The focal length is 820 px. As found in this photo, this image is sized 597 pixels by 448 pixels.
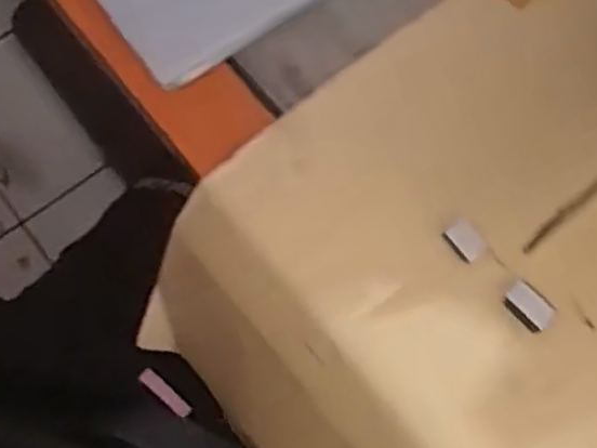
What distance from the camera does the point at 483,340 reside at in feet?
1.227

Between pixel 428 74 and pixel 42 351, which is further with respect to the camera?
pixel 42 351

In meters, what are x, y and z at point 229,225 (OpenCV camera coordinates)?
(-0.034, 0.001, 0.406)

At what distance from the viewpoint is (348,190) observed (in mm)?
402

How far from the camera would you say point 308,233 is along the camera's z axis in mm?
398

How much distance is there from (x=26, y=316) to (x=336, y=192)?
247mm

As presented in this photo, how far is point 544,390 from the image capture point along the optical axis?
365 mm

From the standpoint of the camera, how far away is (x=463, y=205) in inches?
15.72

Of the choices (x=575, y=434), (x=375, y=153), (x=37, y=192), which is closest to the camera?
(x=575, y=434)

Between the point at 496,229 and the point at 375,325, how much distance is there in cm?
7.5

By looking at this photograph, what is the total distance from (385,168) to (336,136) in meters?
0.029

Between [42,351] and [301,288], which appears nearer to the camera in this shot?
[301,288]

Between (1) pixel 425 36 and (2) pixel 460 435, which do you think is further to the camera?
(1) pixel 425 36

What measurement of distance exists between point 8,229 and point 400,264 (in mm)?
1048

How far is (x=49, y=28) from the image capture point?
140.3cm

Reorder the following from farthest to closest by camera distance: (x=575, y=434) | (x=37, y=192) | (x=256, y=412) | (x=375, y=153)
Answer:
1. (x=37, y=192)
2. (x=256, y=412)
3. (x=375, y=153)
4. (x=575, y=434)

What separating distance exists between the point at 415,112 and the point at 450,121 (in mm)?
18

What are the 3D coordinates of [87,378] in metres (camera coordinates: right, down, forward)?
(-0.123, 0.090, 0.478)

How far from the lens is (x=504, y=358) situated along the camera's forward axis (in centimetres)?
37.1

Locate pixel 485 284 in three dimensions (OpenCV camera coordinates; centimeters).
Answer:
(8.8, 2.8, 38.1)

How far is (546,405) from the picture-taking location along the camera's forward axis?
36.3cm

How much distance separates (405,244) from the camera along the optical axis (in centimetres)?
39.2

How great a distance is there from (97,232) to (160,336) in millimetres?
155
